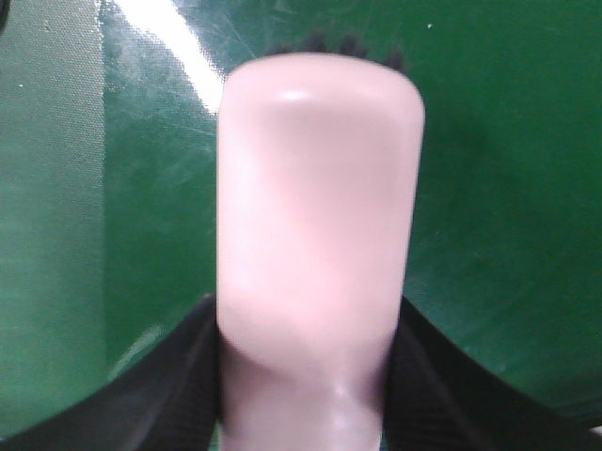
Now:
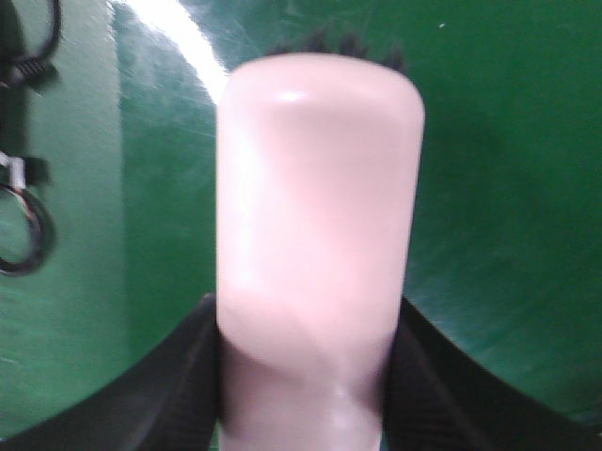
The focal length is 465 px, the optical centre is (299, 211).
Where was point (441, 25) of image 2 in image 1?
[429, 26]
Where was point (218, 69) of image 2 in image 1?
[205, 63]
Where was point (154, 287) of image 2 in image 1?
[134, 283]
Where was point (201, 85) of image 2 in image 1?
[188, 79]
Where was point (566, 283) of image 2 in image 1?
[542, 284]
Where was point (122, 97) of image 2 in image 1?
[106, 89]
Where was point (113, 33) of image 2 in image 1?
[99, 25]
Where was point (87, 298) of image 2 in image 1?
[65, 292]
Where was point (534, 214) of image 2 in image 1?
[513, 217]
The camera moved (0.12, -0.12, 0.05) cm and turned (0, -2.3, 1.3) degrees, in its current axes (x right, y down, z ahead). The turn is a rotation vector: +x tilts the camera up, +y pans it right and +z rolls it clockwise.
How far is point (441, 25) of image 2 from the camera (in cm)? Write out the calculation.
Same point in image 1: (429, 26)
Lens distortion: small
Corrected for the turn = (429, 26) rotated by (0, 2.3, -1.3) degrees = (445, 21)
Disparity in x = 445 - 441 = 4 px, too small to triangulate
Depth by eye: about 19.8 cm
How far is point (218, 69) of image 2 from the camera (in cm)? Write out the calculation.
Same point in image 1: (205, 63)
Lens distortion: small
Corrected for the turn = (205, 63) rotated by (0, 2.3, -1.3) degrees = (221, 66)
Disparity in x = 221 - 218 = 3 px, too small to triangulate
Depth by eye: about 21.1 cm
